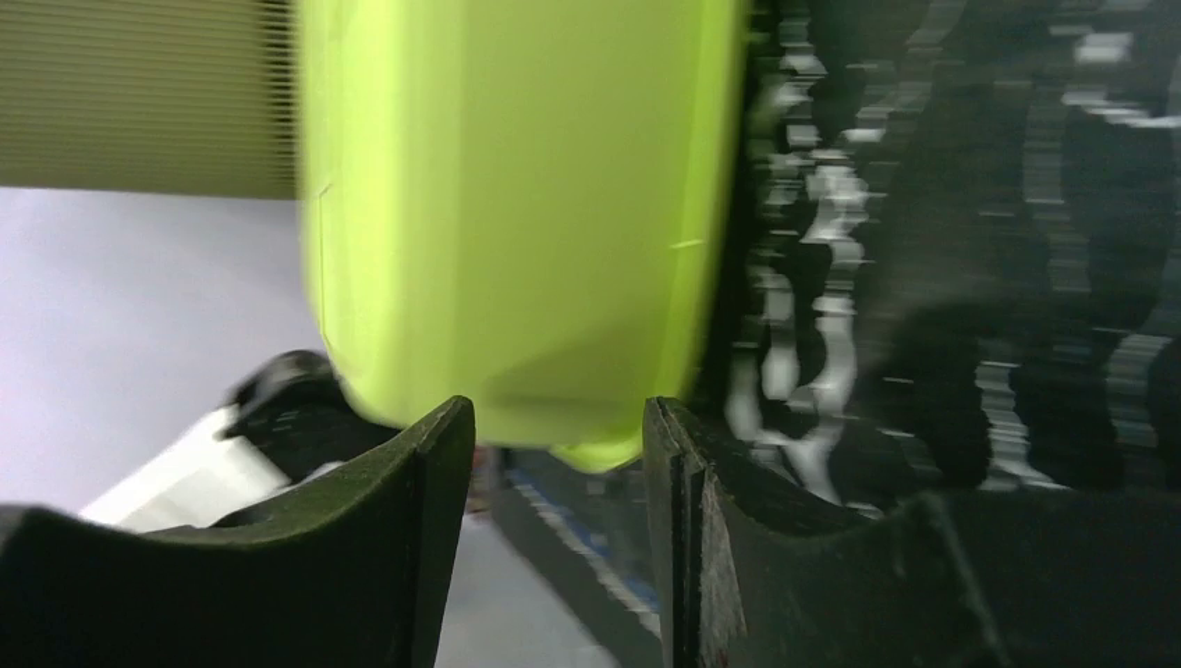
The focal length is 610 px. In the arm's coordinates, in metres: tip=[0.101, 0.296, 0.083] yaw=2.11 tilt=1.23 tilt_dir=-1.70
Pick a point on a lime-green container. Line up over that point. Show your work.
Lime-green container: at (518, 121)
Going straight down, the gripper lands at: (600, 402)
Offset right in the picture ≈ -0.002 m
Offset up in the picture ≈ 0.067 m
Picture right, in the arm's axes = (cos(yaw), sin(yaw)) = (cos(2.11), sin(2.11)) = (-0.513, 0.858)
Picture up, in the arm's axes = (-sin(yaw), cos(yaw)) = (-0.858, -0.513)
Move = offset right × picture right + offset up × picture up = -0.002 × (-0.513, 0.858) + 0.067 × (-0.858, -0.513) = (-0.056, -0.036) m
New position = tip + move = (0.101, 0.296) + (-0.056, -0.036) = (0.045, 0.260) m
Length of the move = √((-0.056)² + (-0.036)²) = 0.067 m
Lined up to begin with (within 0.02 m)? 0.067 ≥ 0.02, so no
